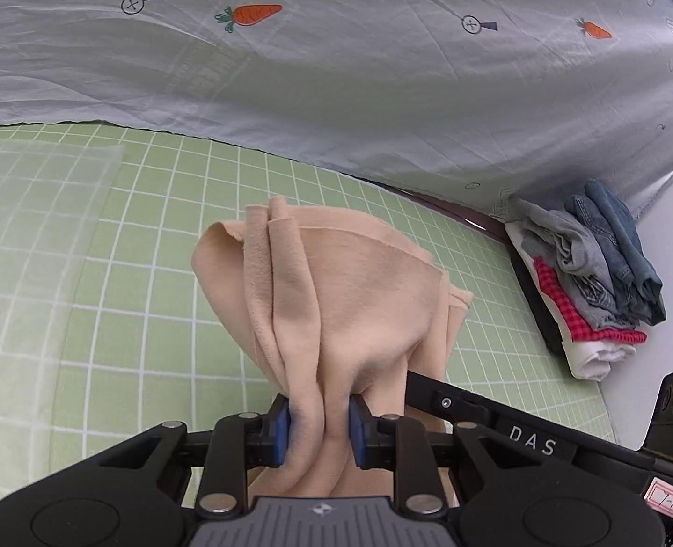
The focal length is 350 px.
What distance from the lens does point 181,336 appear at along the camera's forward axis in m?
0.238

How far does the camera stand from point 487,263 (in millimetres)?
607

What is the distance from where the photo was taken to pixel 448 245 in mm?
558

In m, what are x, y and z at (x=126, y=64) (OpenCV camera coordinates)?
(-0.249, -0.269, 0.315)

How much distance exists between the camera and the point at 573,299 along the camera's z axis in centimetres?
49.4

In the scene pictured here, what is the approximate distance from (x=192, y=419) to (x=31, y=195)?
0.864 ft

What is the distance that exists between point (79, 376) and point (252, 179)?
29.3 centimetres

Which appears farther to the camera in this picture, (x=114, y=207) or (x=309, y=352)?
(x=114, y=207)

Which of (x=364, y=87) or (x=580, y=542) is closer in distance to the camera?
(x=580, y=542)

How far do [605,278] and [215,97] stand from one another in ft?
2.103

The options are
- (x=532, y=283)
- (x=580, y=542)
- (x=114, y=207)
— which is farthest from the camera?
(x=532, y=283)

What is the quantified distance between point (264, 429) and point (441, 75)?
1.542ft

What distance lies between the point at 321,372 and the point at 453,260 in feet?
1.494

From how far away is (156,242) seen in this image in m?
0.277

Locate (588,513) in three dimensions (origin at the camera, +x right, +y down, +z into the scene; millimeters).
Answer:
(51, 44, 42)

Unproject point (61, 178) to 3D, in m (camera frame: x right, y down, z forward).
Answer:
(-0.270, -0.107, 0.260)

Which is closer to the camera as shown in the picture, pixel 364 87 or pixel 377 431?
pixel 377 431

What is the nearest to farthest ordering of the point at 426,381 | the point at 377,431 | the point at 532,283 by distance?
the point at 377,431 → the point at 426,381 → the point at 532,283

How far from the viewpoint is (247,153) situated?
43.2 cm

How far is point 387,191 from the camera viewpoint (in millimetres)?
559

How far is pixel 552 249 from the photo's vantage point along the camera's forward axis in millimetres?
559

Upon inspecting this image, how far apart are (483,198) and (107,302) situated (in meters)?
0.612

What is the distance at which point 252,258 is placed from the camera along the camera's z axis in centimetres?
11.9
